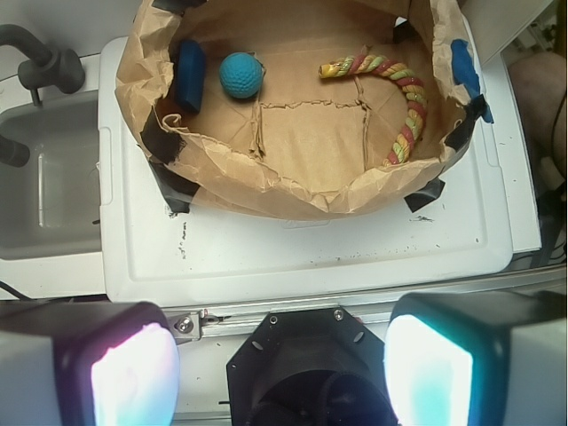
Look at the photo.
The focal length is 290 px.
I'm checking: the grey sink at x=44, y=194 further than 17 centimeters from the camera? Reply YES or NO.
YES
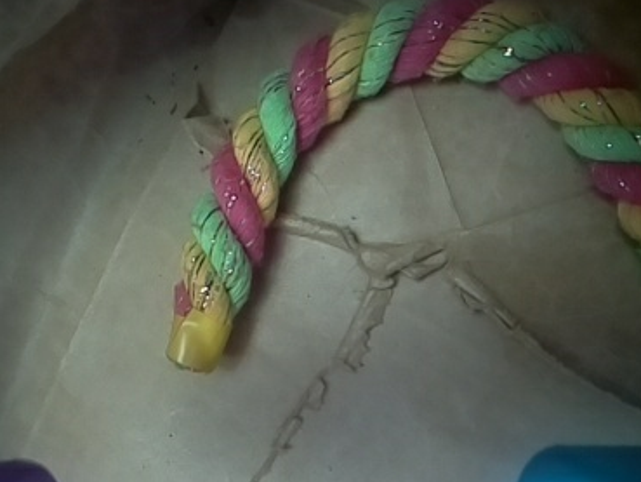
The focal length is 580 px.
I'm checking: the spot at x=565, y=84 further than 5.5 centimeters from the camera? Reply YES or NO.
YES
